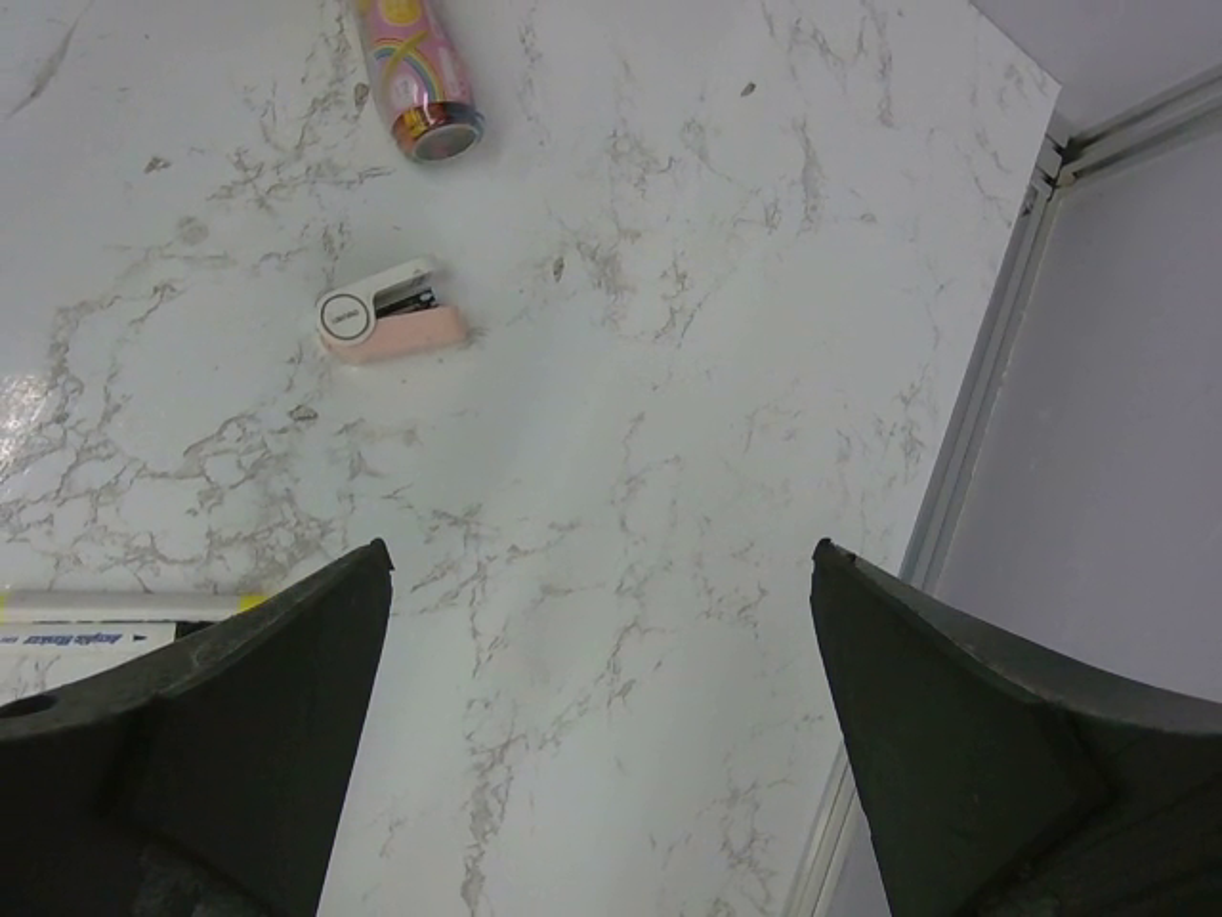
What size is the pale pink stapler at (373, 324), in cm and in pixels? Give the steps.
Actual size: about 5.7 cm
Endpoints: (325, 343), (438, 300)
Size in pixels = sqrt((438 - 325)^2 + (343 - 300)^2) = 121 px
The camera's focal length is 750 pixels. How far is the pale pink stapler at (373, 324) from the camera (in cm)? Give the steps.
Depth = focal length * actual size / size in pixels = 750 * 5.7 / 121 = 35.3 cm
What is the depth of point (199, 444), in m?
0.333
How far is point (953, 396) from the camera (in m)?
0.499
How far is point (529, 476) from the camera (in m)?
0.388
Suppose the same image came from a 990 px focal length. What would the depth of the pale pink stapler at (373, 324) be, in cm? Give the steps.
Depth = focal length * actual size / size in pixels = 990 * 5.7 / 121 = 46.6 cm
